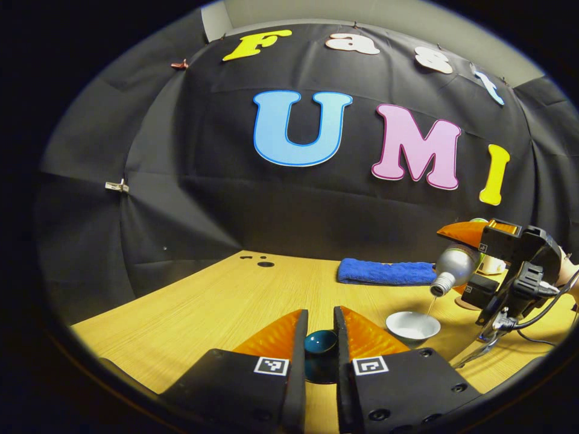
The actual distance between the dark teacup lid near (321, 343) and pixel (313, 147) is close to 59cm.
The depth at the dark teacup lid near (321, 343) is 9cm.
The Euclidean distance from the wooden table near (224, 301) to pixel (175, 155) measures 61cm.
